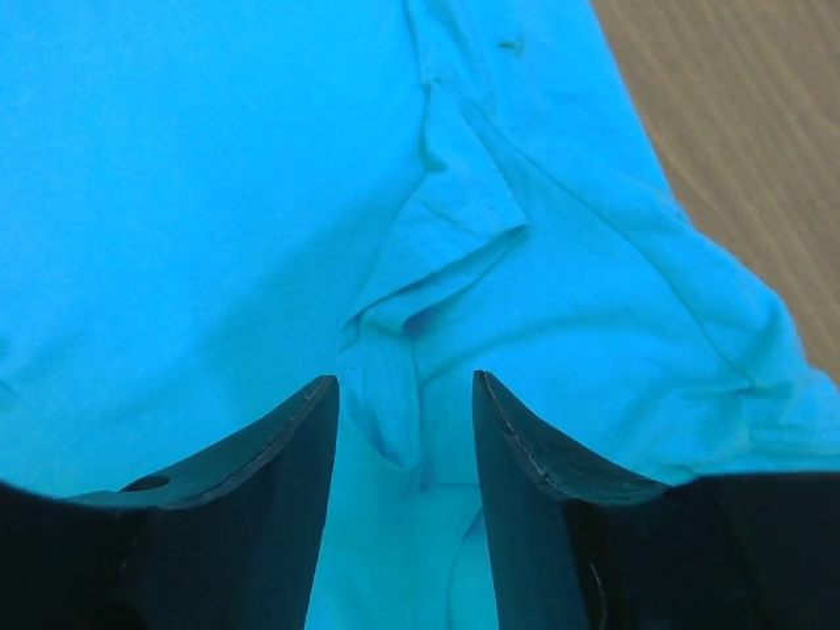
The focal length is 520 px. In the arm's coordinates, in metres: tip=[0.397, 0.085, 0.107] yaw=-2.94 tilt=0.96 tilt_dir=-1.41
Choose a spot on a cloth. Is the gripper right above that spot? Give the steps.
Cloth: pixel (398, 197)
Where the gripper would land: (403, 378)
Gap right in the picture ≈ -0.002 m
Gap up in the picture ≈ 0.078 m
Picture right, in the arm's axes = (cos(yaw), sin(yaw)) = (cos(-2.94), sin(-2.94)) = (-0.980, -0.200)
Picture up, in the arm's axes = (-sin(yaw), cos(yaw)) = (0.200, -0.980)
Move = gap right × picture right + gap up × picture up = -0.002 × (-0.980, -0.200) + 0.078 × (0.200, -0.980) = (0.018, -0.076) m
Target = tip + move = (0.397, 0.085) + (0.018, -0.076) = (0.415, 0.009) m
Length of the move = √(0.018² + (-0.076)²) = 0.078 m
Lined up (within 0.02 m)? 0.078 ≥ 0.02, so no
